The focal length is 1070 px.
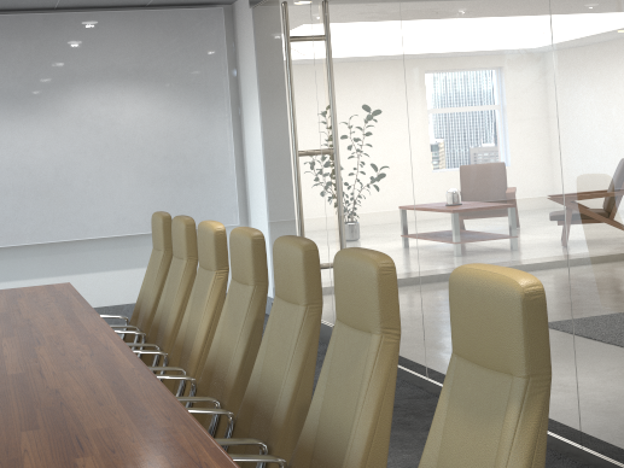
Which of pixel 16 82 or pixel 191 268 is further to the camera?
pixel 16 82

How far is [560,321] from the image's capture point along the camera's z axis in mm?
5822

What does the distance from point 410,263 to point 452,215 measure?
84 centimetres

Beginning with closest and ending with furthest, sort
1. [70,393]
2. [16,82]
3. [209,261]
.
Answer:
[70,393]
[209,261]
[16,82]

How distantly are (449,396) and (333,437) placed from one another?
2.27 ft

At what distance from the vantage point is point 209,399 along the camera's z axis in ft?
15.8

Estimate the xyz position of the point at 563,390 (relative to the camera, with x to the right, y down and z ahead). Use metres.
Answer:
(1.36, 0.84, 5.88)

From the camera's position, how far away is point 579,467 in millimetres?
5692

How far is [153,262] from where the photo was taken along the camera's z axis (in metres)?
7.46

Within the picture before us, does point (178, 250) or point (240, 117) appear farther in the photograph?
point (240, 117)

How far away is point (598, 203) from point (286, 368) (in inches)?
79.9

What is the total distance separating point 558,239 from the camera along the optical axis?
5754mm

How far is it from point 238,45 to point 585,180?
23.6 feet

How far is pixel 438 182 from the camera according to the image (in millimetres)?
7133

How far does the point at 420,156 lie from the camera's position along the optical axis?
7.38 metres

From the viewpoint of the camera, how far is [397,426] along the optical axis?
6.76 m

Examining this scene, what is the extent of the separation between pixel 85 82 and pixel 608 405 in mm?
7643

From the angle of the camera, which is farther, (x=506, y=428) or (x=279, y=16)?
(x=279, y=16)

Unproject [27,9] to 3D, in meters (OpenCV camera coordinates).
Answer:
(-3.07, -2.42, 11.35)

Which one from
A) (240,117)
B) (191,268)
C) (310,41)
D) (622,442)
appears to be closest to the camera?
(622,442)

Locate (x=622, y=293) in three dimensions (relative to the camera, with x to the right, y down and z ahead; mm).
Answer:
(1502, 286, 5238)

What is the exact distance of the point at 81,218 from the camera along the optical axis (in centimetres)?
1158

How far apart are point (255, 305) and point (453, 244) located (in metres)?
2.40
